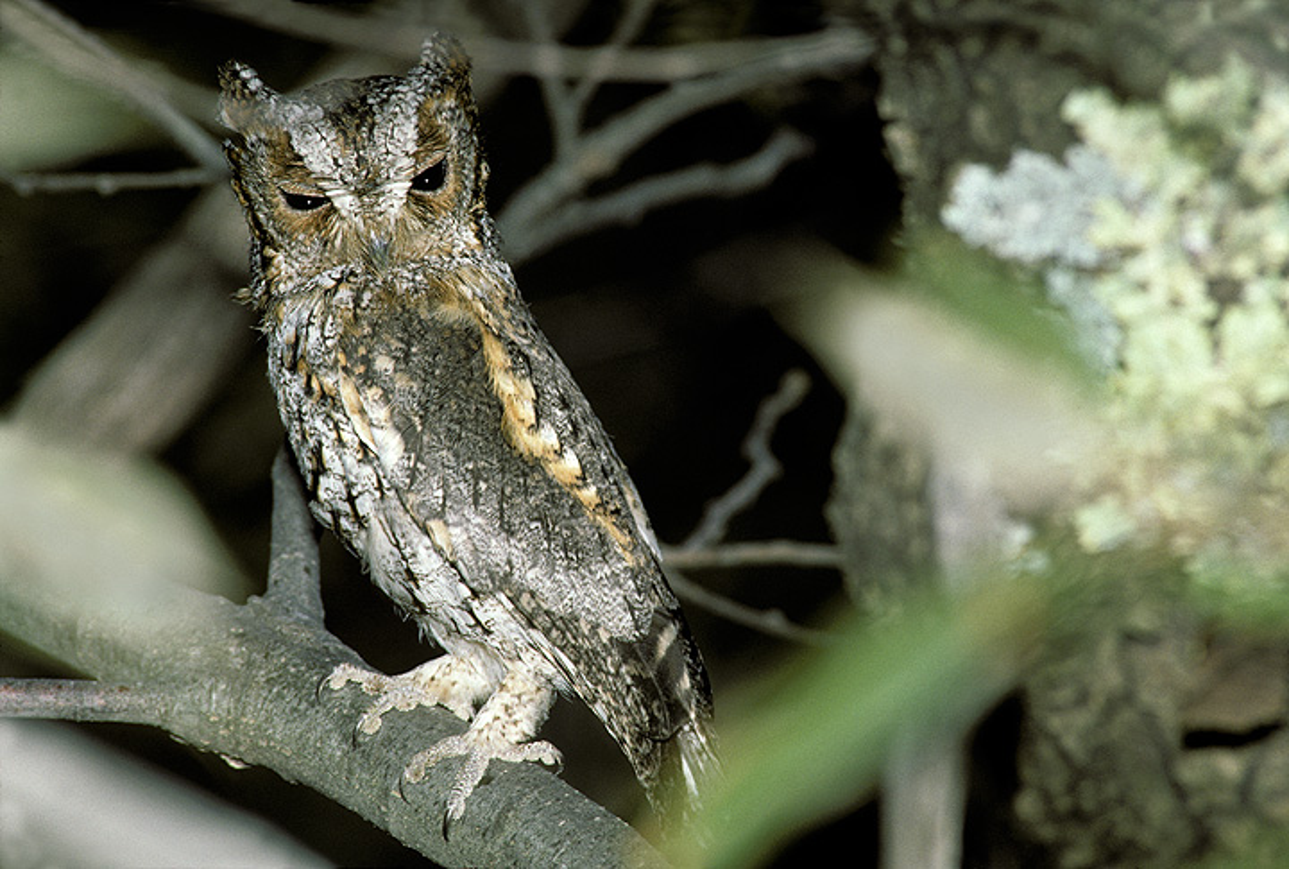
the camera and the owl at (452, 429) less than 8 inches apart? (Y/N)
N.
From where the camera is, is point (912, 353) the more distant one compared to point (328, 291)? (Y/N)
N.
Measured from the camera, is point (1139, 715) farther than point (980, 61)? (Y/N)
N.
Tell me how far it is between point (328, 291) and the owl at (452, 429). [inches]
I get 1.5 inches.
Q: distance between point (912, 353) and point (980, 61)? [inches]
7.0 inches or so.
